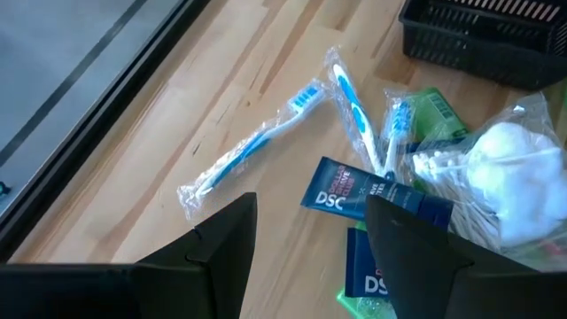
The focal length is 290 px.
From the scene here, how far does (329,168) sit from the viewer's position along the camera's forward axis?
0.236 metres

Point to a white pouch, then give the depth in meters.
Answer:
[505, 177], 0.181 meters

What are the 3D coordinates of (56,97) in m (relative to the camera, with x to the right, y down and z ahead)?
(-1.218, -0.341, 1.510)

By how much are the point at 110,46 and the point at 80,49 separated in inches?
7.48

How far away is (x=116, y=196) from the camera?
28.7 cm

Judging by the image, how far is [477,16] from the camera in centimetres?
31.4

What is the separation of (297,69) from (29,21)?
2.295 metres

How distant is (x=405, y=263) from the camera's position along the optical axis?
0.077 metres

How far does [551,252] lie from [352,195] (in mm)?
137

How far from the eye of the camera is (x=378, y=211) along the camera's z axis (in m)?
0.092

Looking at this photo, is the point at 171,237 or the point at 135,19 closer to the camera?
the point at 171,237

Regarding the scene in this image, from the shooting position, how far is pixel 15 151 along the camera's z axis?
1411mm

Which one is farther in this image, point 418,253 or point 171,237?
point 171,237

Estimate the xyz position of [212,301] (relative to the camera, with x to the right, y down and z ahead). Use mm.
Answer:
(-16, 30, 61)

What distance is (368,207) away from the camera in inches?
4.01

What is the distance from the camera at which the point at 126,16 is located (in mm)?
1671

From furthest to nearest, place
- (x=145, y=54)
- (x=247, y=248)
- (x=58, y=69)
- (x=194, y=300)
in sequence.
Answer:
(x=58, y=69), (x=145, y=54), (x=247, y=248), (x=194, y=300)

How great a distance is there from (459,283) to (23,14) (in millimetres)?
2613
